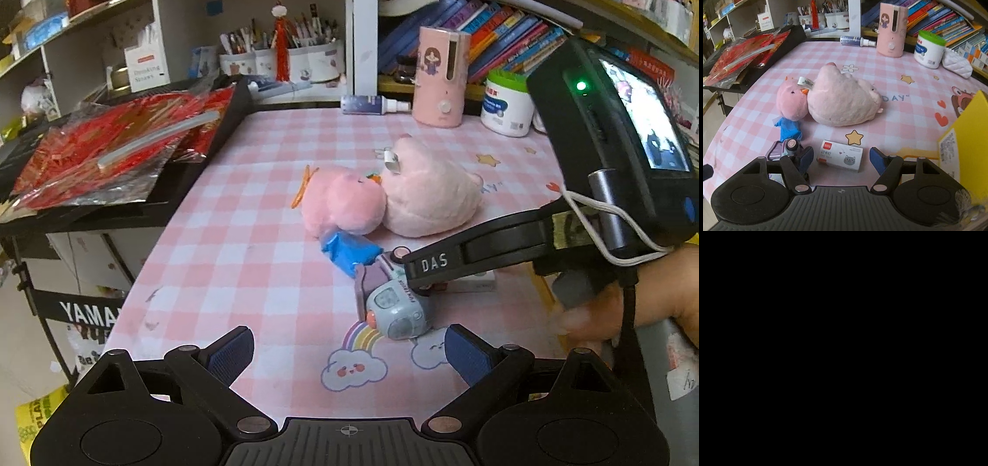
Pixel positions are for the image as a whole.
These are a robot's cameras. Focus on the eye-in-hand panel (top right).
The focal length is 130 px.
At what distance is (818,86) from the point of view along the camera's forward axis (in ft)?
0.521

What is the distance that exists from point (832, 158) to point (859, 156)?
3.5 centimetres

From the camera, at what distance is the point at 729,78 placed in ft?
0.811

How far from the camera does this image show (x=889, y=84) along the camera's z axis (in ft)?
0.870

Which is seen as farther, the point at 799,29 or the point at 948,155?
the point at 799,29

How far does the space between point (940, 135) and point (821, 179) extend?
0.683 ft

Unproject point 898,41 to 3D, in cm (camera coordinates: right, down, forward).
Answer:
(16.4, -21.6, 30.2)

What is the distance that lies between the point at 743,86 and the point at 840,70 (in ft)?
0.905

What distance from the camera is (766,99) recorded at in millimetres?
259

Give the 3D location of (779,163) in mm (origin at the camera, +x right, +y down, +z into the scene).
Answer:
(-42, 32, 82)

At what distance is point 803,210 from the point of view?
42mm

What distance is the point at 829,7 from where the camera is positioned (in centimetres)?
47.2

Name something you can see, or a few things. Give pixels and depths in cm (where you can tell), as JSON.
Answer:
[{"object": "yellow box", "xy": [966, 138]}, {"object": "small white staple box", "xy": [840, 156], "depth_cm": 16.4}, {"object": "big pale pink plush", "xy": [843, 101], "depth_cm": 15.8}, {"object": "pink cartoon-girl dispenser", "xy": [891, 29], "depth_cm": 27.7}, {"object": "white tag", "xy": [805, 81], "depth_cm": 15.1}, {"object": "smaller pink chick plush", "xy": [792, 101], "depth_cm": 17.3}]

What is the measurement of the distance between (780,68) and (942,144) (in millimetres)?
413

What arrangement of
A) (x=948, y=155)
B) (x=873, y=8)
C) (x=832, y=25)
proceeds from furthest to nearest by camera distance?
(x=832, y=25) > (x=873, y=8) > (x=948, y=155)

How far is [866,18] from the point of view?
0.397 metres

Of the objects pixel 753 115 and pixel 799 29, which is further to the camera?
pixel 799 29

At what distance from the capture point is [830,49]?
0.388 m
